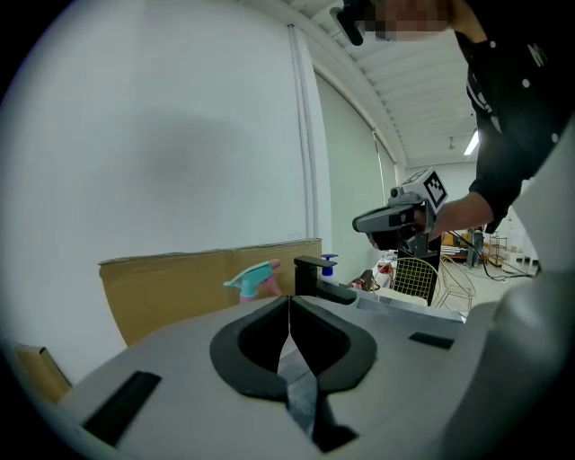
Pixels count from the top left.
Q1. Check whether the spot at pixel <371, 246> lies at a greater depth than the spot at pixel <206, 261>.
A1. Yes.

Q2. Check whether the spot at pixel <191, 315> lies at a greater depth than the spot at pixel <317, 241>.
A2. No.

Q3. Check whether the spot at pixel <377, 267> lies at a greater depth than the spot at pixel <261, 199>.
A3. Yes.

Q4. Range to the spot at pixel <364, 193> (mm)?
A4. Approximately 1276 millimetres.

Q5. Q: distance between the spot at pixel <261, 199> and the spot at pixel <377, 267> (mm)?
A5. Approximately 1915 millimetres.

